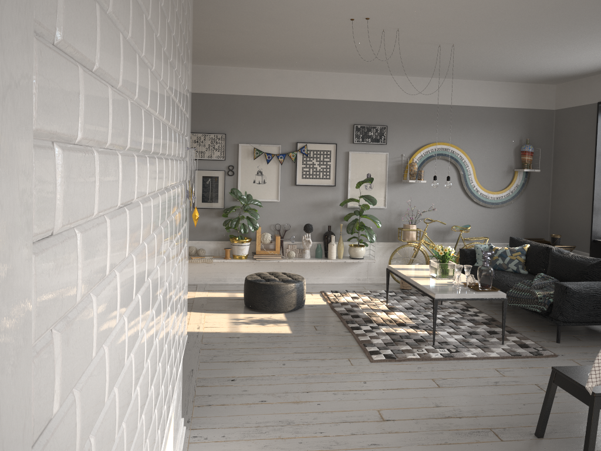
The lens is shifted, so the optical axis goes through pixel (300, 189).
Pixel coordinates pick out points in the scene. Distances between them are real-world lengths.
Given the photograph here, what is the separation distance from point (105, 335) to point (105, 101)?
0.42 metres

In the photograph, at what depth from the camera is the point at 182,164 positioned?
8.40 feet

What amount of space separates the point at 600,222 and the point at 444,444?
5.07m

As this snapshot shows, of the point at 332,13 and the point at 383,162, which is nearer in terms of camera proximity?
the point at 332,13

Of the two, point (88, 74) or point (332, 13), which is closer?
point (88, 74)

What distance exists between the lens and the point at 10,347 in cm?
52

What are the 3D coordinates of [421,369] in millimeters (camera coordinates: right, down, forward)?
(1012, 1494, 4334)

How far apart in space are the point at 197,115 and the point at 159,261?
5.52 metres

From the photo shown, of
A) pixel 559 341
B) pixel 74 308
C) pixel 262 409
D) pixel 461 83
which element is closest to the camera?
pixel 74 308

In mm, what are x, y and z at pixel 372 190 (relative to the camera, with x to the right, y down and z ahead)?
(1043, 8, 7471)

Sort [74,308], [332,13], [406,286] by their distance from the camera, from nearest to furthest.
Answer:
[74,308], [332,13], [406,286]

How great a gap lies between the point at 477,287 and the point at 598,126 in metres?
3.34

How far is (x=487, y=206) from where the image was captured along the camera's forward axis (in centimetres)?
772

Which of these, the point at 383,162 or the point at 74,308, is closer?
the point at 74,308

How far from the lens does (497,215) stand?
7.79 meters

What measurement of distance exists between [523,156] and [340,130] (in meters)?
2.76

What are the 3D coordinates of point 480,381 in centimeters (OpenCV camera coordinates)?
(143, 151, 411)

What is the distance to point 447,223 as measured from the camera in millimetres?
7683

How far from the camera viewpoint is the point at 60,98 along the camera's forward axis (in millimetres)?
656

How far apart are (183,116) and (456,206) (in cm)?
593

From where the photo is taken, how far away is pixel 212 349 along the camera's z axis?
4660 mm

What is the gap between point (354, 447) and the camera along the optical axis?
309 cm

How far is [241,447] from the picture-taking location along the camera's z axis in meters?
3.05
